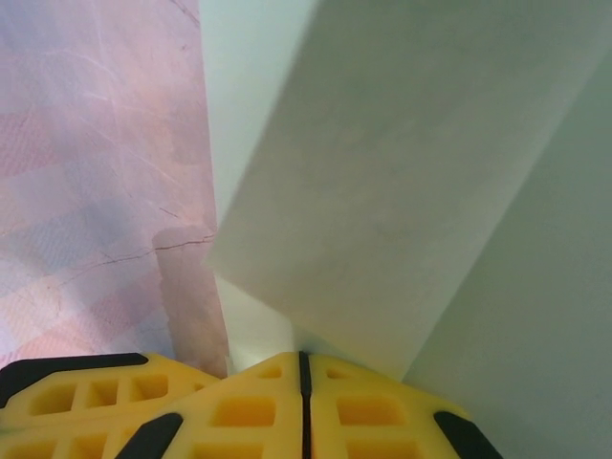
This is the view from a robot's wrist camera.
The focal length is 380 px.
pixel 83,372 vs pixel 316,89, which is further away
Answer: pixel 83,372
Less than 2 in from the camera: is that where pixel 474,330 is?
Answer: no
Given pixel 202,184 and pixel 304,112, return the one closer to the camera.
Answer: pixel 304,112
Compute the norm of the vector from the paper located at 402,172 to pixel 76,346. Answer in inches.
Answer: 7.8 in
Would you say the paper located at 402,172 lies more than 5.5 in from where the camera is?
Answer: no
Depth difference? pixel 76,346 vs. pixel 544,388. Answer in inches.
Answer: 5.1 in
